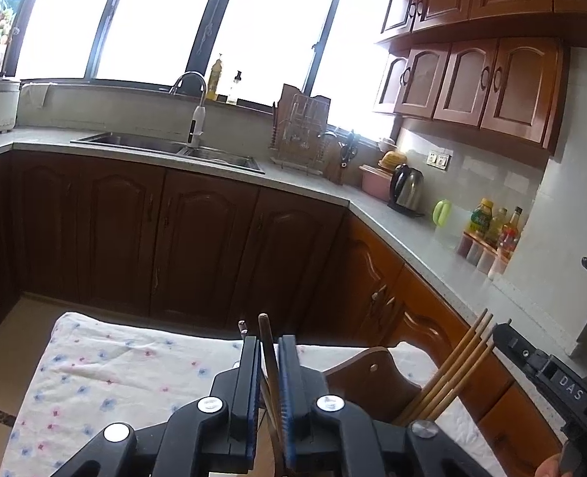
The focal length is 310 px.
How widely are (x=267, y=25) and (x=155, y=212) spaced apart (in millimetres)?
1026

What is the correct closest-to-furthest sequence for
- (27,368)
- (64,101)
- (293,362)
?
(293,362) < (27,368) < (64,101)

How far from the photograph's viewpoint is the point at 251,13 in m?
1.21

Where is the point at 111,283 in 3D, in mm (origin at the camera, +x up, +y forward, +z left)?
(-157, 994, 655)

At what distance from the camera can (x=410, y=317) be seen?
2.242 ft

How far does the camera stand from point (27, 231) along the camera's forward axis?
843mm

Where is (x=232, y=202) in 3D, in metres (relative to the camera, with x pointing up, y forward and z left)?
(0.111, 0.939, 0.183)

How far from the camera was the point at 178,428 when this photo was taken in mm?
59

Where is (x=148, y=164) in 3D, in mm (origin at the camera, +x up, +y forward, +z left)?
(234, 872, 438)

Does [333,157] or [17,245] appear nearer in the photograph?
[17,245]

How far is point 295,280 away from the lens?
3.451 feet

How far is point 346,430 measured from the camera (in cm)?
6.2

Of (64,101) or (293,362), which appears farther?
(64,101)

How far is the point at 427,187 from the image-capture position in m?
1.34

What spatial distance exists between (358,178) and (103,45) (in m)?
1.43

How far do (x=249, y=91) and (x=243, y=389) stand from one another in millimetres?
1460

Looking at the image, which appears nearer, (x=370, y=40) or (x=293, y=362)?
(x=293, y=362)

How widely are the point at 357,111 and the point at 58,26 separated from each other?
1574mm

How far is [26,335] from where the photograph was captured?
78.7 cm

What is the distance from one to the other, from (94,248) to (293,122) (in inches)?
36.98

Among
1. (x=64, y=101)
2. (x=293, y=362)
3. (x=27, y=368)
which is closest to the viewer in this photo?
(x=293, y=362)

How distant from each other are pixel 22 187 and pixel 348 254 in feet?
3.78

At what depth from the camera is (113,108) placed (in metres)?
1.20
